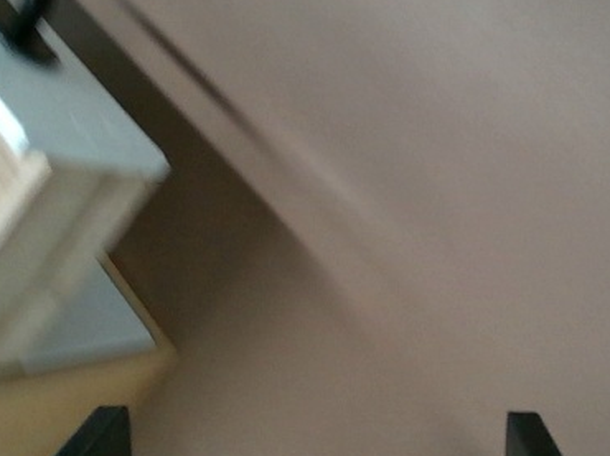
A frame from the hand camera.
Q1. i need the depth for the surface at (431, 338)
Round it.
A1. 14in.

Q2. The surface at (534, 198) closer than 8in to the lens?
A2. No.

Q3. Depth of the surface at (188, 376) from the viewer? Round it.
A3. 17in.

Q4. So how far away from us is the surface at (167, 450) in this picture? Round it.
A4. 18in.

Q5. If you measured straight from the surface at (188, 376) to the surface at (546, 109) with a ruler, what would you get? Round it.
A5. 11in.

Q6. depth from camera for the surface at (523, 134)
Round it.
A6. 13in.

